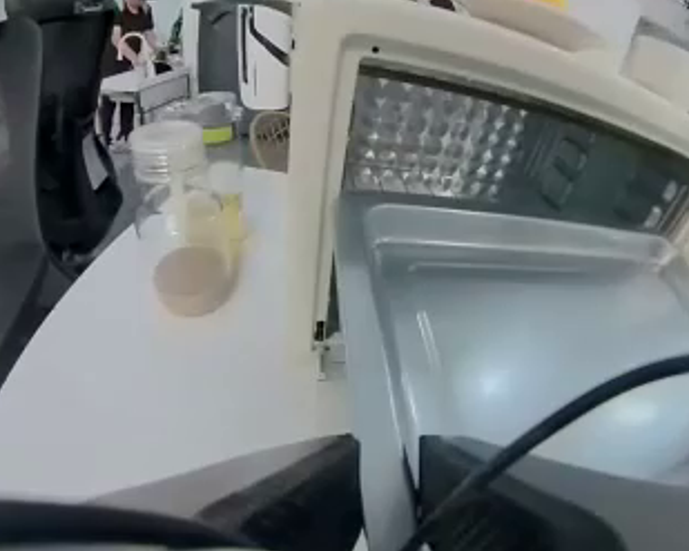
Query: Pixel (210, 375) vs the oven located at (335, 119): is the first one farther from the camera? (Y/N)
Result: Y
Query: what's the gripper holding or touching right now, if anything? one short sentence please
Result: it looks like it has the edge of a grey metallic door or panel between its dark fingers.
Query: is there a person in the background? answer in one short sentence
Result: yes, there's someone in dark clothes in the background at the top left.
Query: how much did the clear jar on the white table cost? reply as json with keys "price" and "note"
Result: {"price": null, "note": "can't tell the price from the photo"}
